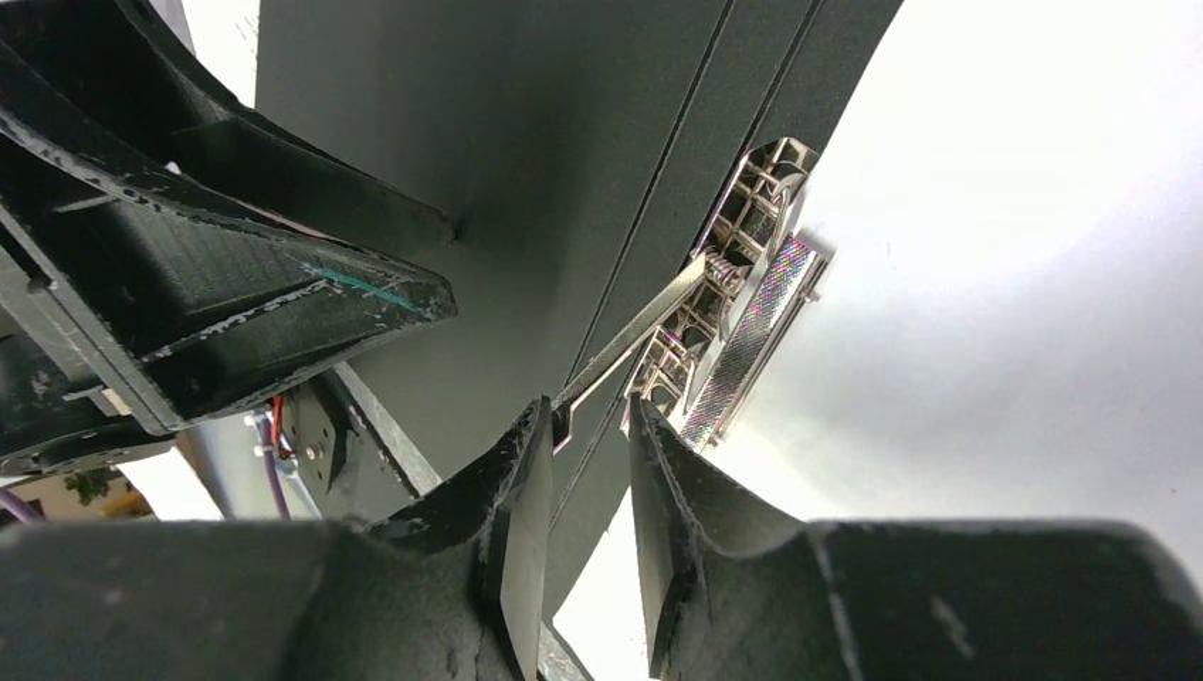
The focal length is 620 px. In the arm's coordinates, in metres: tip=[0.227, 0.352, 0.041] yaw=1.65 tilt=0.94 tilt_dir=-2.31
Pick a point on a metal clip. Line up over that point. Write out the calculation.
Metal clip: at (738, 298)
Spot straight below the gripper: (670, 381)
Offset right in the picture ≈ 0.021 m
Offset up in the picture ≈ 0.026 m
Picture right, in the arm's axes = (cos(yaw), sin(yaw)) = (cos(1.65), sin(1.65)) = (-0.079, 0.997)
Picture up, in the arm's axes = (-sin(yaw), cos(yaw)) = (-0.997, -0.079)
Move = offset right × picture right + offset up × picture up = 0.021 × (-0.079, 0.997) + 0.026 × (-0.997, -0.079) = (-0.028, 0.019) m
New position = tip + move = (0.227, 0.352) + (-0.028, 0.019) = (0.199, 0.371) m
Distance to move = √((-0.028)² + 0.019²) = 0.034 m
Lined up before moving (within 0.02 m)? 0.034 ≥ 0.02, so no
